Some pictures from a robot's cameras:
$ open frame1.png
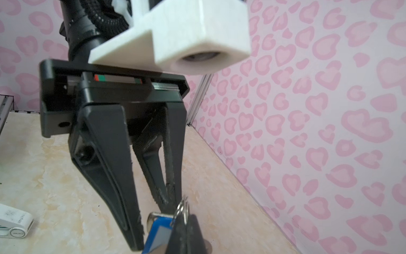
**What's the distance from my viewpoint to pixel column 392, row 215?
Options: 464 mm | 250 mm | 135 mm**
464 mm

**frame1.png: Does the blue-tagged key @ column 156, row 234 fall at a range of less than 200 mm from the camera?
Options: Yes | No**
Yes

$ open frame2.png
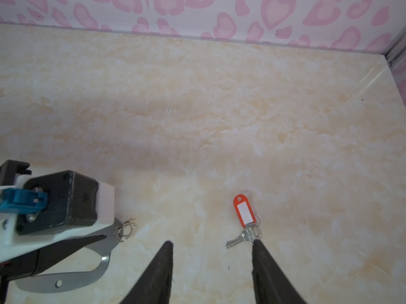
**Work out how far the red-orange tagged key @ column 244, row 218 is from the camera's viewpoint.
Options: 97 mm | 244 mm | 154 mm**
244 mm

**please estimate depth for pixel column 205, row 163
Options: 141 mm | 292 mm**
292 mm

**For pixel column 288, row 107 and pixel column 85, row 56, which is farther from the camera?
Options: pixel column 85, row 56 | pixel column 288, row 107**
pixel column 85, row 56

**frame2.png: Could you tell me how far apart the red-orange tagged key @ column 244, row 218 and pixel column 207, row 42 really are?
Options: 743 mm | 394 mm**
394 mm

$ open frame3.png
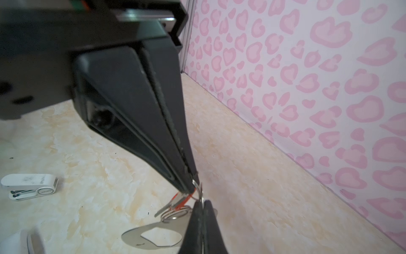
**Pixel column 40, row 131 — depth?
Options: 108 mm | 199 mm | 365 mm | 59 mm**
365 mm

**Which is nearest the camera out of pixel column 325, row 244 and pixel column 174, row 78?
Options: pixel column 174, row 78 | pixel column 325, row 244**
pixel column 174, row 78

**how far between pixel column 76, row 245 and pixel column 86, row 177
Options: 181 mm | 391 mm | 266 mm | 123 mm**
123 mm

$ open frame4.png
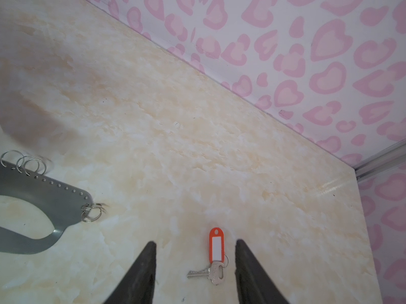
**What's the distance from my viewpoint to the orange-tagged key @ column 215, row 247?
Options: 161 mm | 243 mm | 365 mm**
243 mm

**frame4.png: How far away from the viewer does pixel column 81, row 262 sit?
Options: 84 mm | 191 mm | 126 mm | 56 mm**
191 mm

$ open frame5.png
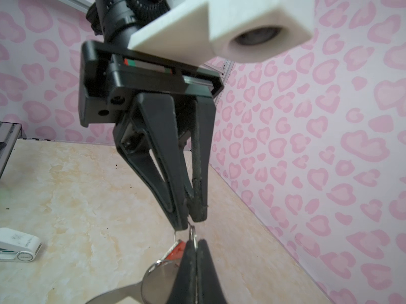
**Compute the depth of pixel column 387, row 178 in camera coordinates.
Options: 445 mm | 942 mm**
445 mm

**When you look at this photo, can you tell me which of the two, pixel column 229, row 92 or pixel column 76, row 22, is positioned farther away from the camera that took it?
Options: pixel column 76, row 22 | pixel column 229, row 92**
pixel column 229, row 92

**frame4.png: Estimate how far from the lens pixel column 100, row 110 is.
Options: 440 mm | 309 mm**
309 mm

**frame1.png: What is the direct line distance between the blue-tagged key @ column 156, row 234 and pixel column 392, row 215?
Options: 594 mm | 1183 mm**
594 mm

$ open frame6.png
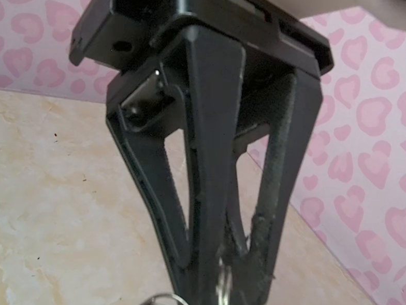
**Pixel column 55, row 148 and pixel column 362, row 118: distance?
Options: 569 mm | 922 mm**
569 mm

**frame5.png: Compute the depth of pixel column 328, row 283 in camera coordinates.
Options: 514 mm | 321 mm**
514 mm

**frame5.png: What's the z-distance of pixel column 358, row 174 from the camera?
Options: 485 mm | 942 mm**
485 mm

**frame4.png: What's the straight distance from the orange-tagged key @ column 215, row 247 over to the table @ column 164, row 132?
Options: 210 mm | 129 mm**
210 mm

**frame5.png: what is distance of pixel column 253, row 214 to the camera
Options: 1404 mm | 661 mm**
661 mm

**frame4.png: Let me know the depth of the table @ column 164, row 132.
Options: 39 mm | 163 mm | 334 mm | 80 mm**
334 mm

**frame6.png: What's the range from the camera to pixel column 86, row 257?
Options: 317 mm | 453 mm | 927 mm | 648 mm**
453 mm

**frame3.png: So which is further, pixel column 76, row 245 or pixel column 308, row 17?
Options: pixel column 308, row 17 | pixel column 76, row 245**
pixel column 308, row 17

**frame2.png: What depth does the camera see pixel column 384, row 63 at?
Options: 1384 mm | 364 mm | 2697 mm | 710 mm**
364 mm

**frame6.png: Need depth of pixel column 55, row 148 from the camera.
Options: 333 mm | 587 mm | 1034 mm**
587 mm

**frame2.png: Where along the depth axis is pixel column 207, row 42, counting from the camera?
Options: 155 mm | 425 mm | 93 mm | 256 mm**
425 mm

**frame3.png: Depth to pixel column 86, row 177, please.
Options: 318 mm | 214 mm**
318 mm

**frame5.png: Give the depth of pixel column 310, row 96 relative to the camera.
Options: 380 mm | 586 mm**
586 mm

